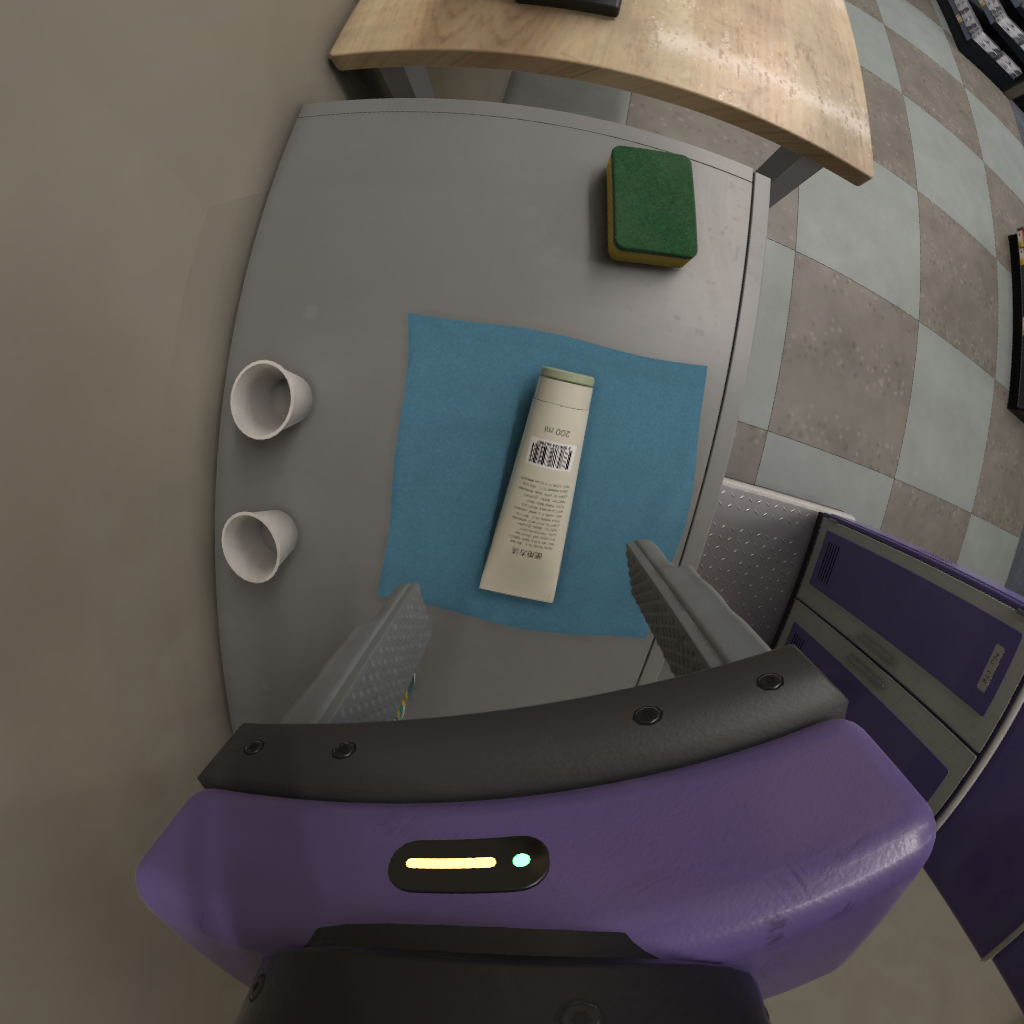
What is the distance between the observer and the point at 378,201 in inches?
11.94

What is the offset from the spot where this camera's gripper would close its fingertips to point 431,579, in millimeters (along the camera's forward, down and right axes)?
(191, 25, -74)

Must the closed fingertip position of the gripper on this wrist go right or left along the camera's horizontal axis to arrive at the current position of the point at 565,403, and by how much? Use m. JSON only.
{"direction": "right", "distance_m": 0.030}

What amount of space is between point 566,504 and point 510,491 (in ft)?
0.139

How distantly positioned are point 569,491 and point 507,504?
0.047 metres

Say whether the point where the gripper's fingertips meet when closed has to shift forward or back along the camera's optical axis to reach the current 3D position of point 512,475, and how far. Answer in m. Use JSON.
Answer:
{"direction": "forward", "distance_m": 0.147}

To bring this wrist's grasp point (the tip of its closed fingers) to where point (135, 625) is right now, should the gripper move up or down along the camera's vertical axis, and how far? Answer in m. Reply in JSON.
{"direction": "down", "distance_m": 0.061}

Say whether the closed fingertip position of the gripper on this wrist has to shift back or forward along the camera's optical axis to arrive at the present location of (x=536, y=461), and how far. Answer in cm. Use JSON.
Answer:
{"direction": "forward", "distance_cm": 13.0}

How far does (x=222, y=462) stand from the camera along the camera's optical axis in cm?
35.9

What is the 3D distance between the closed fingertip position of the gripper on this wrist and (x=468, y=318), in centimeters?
23.5

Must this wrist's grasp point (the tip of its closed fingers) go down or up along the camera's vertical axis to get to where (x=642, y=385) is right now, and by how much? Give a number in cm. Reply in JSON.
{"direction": "up", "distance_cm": 13.1}

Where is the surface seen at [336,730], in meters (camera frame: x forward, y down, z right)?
(0.072, 0.040, -0.032)

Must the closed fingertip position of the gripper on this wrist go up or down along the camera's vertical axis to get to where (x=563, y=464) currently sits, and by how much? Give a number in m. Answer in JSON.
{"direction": "up", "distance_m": 0.065}

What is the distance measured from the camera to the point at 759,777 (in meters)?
0.042

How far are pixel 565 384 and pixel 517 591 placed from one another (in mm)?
171

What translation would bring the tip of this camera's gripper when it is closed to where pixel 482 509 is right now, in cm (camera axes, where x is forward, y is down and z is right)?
(17.5, -3.4, -2.9)

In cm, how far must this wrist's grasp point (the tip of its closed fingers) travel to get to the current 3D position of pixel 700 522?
23.2

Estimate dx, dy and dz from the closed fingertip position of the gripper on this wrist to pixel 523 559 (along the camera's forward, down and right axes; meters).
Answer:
(0.166, 0.005, 0.003)

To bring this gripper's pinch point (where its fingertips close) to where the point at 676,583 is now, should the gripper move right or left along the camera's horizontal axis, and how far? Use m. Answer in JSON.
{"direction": "right", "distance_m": 0.044}

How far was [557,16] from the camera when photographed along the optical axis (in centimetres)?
24.5
